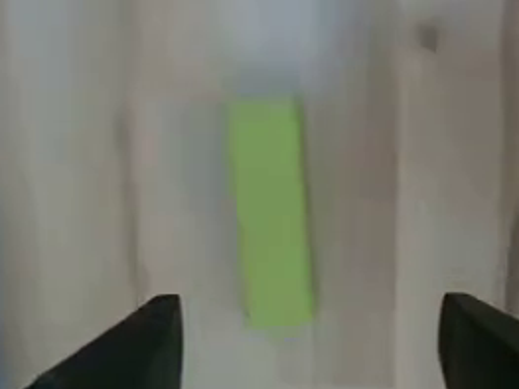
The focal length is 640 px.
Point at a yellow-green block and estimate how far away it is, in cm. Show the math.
Pixel: (269, 212)
Endpoints: (261, 98), (278, 327)
Apparent size = sqrt((278 - 261)**2 + (327 - 98)**2) = 230 px
Real size ~ 8.0 cm
Distance = focal length * real size / apparent size = 640 * 8.0 / 230 = 22.3 cm
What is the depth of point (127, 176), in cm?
23.6
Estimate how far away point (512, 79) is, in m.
0.21
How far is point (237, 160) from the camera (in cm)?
21.4
